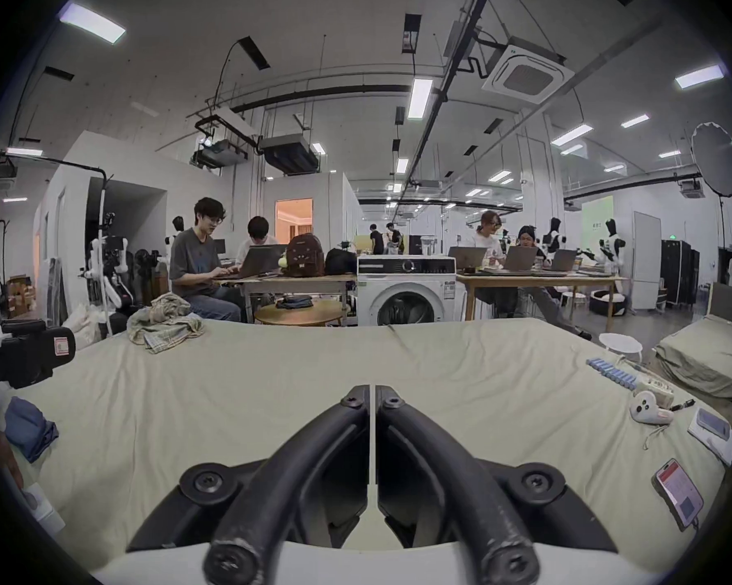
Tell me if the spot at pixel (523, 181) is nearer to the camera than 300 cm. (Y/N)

N

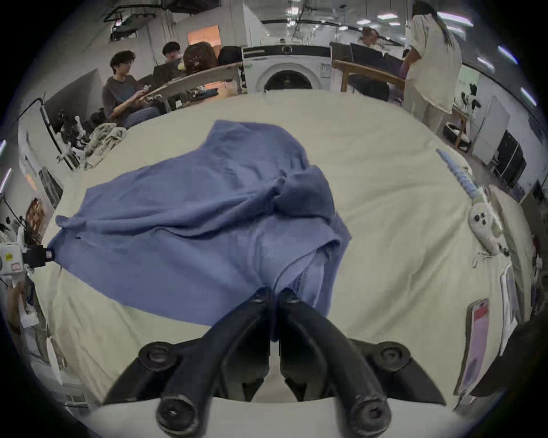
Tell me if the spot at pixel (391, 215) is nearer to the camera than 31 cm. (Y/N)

Y

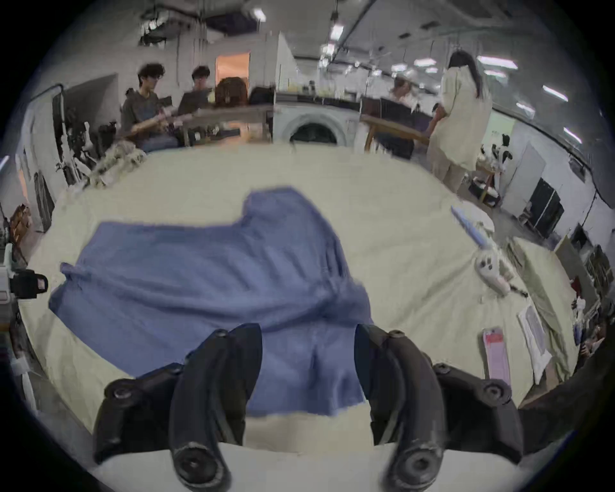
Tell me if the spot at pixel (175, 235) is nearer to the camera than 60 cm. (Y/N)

Y

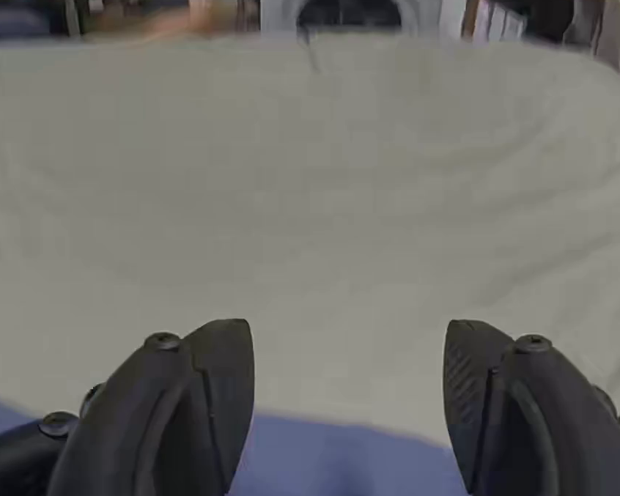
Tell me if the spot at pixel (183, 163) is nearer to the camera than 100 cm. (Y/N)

Y

